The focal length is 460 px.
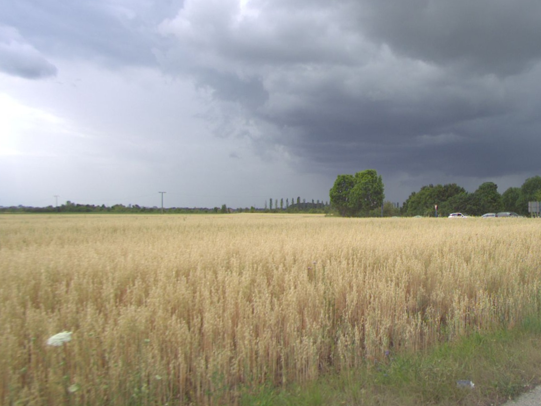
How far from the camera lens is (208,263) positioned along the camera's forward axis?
569 cm

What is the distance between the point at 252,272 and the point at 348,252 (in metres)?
1.84

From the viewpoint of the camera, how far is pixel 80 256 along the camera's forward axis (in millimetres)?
5748

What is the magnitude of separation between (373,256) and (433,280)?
0.94m

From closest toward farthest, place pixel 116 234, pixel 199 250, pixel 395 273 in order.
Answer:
pixel 395 273
pixel 199 250
pixel 116 234

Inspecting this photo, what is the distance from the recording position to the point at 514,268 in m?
6.49

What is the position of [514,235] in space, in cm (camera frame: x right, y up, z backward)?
(480, -62, -858)

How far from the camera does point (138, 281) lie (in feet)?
16.1

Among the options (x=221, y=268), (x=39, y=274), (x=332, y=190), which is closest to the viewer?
(x=39, y=274)

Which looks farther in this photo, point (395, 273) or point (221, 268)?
point (395, 273)

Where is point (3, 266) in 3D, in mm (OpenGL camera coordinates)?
(-2530, -585, -4802)

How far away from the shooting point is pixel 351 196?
74930 millimetres

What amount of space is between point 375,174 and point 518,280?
65807 mm

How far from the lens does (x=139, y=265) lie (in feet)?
16.4

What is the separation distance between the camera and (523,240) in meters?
8.59

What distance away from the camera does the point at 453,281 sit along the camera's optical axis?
255 inches

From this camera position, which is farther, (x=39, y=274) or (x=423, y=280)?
(x=423, y=280)

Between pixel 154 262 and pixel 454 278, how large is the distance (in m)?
4.05

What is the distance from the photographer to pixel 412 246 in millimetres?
7501

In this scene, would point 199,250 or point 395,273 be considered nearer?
point 395,273

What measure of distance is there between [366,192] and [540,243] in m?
62.7

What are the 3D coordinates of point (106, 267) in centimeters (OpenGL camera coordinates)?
(-168, -64, -505)

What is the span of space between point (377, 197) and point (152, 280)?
6926 centimetres
